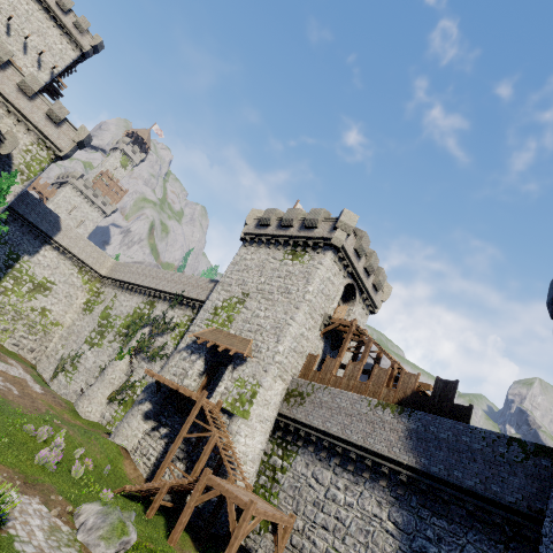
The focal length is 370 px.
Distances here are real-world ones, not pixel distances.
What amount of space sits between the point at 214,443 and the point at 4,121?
3397cm

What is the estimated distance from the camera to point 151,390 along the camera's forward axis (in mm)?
28227

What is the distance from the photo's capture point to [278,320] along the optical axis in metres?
26.8

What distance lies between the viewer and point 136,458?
25.2 meters

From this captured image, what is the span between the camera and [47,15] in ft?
142

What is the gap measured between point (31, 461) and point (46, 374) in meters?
29.5

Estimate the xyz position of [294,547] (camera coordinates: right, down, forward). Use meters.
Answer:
(0.95, 13.83, 19.34)

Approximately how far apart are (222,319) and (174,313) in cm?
1047

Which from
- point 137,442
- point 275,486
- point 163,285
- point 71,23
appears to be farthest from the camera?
point 71,23

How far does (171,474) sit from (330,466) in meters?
8.96

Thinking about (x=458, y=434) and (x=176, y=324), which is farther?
(x=176, y=324)

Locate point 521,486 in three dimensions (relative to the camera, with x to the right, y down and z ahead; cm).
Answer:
(930, 797, 1427)

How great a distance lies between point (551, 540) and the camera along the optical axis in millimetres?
11632

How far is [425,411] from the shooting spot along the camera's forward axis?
1911cm

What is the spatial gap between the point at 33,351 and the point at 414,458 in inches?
1749

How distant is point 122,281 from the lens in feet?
152

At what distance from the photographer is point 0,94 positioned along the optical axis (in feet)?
106

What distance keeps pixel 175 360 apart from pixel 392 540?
19017mm

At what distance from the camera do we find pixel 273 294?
93.7 ft

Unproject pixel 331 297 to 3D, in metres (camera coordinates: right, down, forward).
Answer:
(4.38, 1.62, 29.12)

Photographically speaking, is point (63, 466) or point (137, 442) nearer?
point (63, 466)

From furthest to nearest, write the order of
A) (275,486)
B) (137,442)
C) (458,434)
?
(137,442), (275,486), (458,434)

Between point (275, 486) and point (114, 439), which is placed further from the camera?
point (114, 439)
